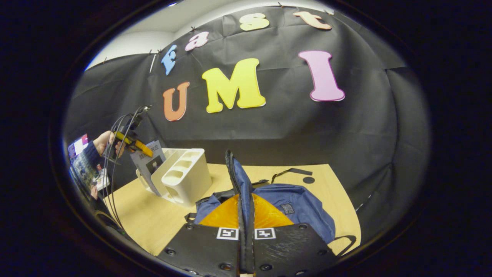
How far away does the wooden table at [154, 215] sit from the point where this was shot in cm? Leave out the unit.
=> 33.6
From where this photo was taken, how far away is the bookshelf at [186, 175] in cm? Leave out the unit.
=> 38.3
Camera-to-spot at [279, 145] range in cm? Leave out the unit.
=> 59.6
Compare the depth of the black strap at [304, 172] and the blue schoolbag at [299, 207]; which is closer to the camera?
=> blue schoolbag
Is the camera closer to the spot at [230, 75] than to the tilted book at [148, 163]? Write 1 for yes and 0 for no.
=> 0
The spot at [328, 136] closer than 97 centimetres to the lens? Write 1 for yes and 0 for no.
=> 1
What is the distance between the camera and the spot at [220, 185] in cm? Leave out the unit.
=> 55.0
